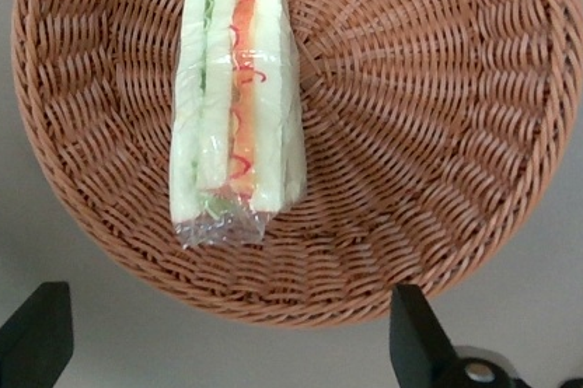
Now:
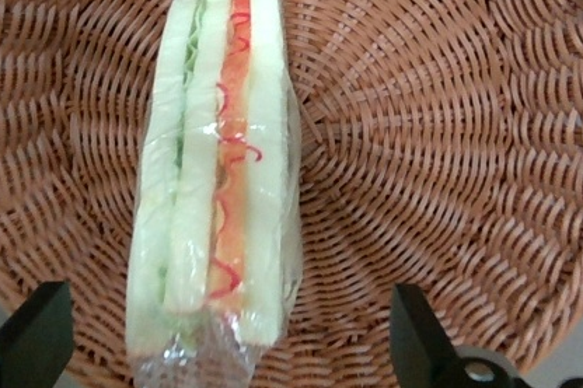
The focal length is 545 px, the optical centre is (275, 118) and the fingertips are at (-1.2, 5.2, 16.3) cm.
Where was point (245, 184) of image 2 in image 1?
[253, 98]
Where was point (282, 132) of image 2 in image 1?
[281, 59]
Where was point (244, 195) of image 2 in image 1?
[252, 105]
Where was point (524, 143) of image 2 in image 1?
[491, 67]
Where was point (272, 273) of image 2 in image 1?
[275, 160]
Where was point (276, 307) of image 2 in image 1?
[279, 185]
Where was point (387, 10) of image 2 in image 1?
out of view
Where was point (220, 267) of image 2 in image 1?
[237, 159]
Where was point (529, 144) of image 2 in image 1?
[494, 68]
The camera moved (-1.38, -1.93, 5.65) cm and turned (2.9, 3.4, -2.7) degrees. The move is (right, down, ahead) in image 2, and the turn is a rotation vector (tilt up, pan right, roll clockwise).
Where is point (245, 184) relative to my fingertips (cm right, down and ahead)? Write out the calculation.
Match in image 1: (253, 98)
Lens distortion: small
With the camera's turn undone = (253, 98) rotated by (-2.9, -3.4, 2.7) degrees = (221, 124)
Parallax in y = 124 − 184 = -60 px
Pixels from centre = 124 − 118 = 6 px
Depth = (focal length × move down − pixels from centre × move ahead) ÷ parallax = (545 × (-1.93) − 6 × 5.65) ÷ (-60) = (-1051.85 − 33.9) ÷ (-60) = -1085.75 ÷ (-60) = 18.1 cm
Right of the camera = (x − centre x) × depth ÷ focal length = (245 − 275) × 18.1 ÷ 545 = -1.0 cm
Down from the camera = (y − centre y) × depth ÷ focal length = (184 − 118) × 18.1 ÷ 545 = 2.2 cm
Offset = (right, down, depth) − fingertips = (-1.0, 2.2, 18.1) − (-1.2, 5.2, 16.3) = (0.2, -3.0, 1.8) cm
Between the fingers? no
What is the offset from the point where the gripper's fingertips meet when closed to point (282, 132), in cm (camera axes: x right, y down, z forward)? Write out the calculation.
Match in image 1: (281, 59)
Lens distortion: small
With the camera's turn undone = (281, 59) rotated by (-2.9, -3.4, 2.7) degrees = (251, 86)
Parallax in y = 86 − 132 = -46 px
Pixels from centre = 86 − 118 = -32 px
Depth = (focal length × move down − pixels from centre × move ahead) ÷ parallax = (545 × (-1.93) − (-32) × 5.65) ÷ (-46) = (-1051.85 − (-180.8)) ÷ (-46) = -871.05 ÷ (-46) = 18.9 cm
Right of the camera = (x − centre x) × depth ÷ focal length = (282 − 275) × 18.9 ÷ 545 = 0.2 cm
Down from the camera = (y − centre y) × depth ÷ focal length = (132 − 118) × 18.9 ÷ 545 = 0.5 cm
Offset = (right, down, depth) − fingertips = (0.2, 0.5, 18.9) − (-1.2, 5.2, 16.3) = (1.4, -4.7, 2.6) cm
Between the fingers? no
